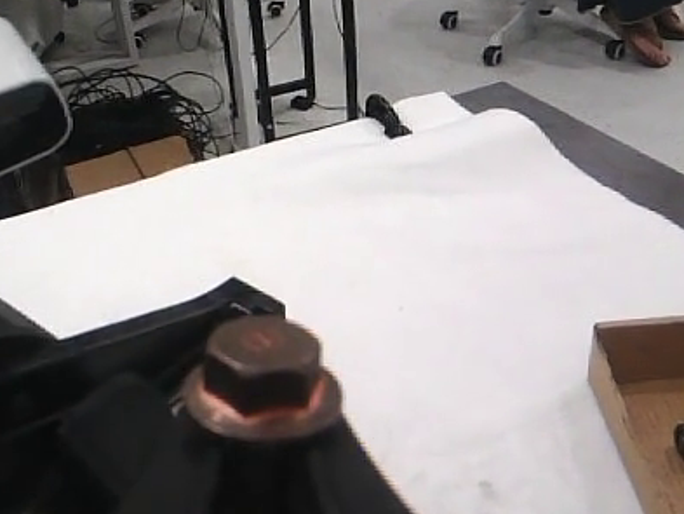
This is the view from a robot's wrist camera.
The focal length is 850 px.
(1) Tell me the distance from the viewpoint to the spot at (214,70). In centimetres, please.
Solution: 272.2 cm
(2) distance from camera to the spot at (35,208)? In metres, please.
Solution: 2.002 m
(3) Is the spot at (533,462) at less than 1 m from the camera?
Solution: Yes
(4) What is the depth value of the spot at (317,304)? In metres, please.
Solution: 0.590 m
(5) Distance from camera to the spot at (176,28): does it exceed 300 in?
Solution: No
